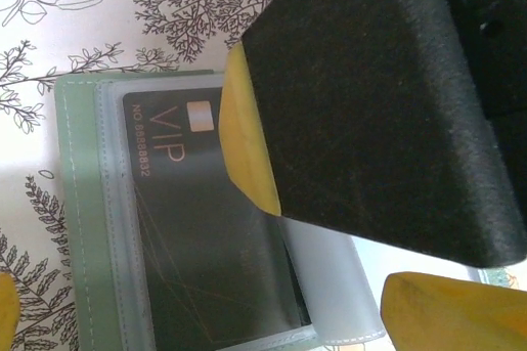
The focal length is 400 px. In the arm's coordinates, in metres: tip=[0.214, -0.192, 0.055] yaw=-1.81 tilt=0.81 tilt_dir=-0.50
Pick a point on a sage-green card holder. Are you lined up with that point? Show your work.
Sage-green card holder: at (193, 293)
Going straight down, the gripper lands at: (187, 286)
Error right in the picture ≈ 0.002 m
Error up in the picture ≈ -0.001 m
Picture right, in the arm's axes = (cos(yaw), sin(yaw)) = (cos(-1.81), sin(-1.81)) = (-0.237, -0.972)
Picture up, in the arm's axes = (-sin(yaw), cos(yaw)) = (0.972, -0.237)
Move = error right · picture right + error up · picture up = 0.002 · (-0.237, -0.972) + (-0.001) · (0.972, -0.237) = (-0.001, -0.002) m
Goal = tip + move = (0.214, -0.192) + (-0.001, -0.002) = (0.213, -0.194) m
Length of the move = √((-0.001)² + (-0.002)²) = 0.002 m
Lined up (within 0.02 m)? 0.002 < 0.02, so yes
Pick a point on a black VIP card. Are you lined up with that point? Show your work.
Black VIP card: at (222, 288)
Going straight down, the gripper lands at: (187, 286)
Error right in the picture ≈ 0.011 m
Error up in the picture ≈ 0.000 m
Picture right, in the arm's axes = (cos(yaw), sin(yaw)) = (cos(-1.81), sin(-1.81)) = (-0.237, -0.972)
Picture up, in the arm's axes = (-sin(yaw), cos(yaw)) = (0.972, -0.237)
Move = error right · picture right + error up · picture up = 0.011 · (-0.237, -0.972) + 0.000 · (0.972, -0.237) = (-0.003, -0.011) m
Goal = tip + move = (0.214, -0.192) + (-0.003, -0.011) = (0.211, -0.203) m
Length of the move = √((-0.003)² + (-0.011)²) = 0.011 m
Lined up (within 0.02 m)? 0.011 < 0.02, so yes
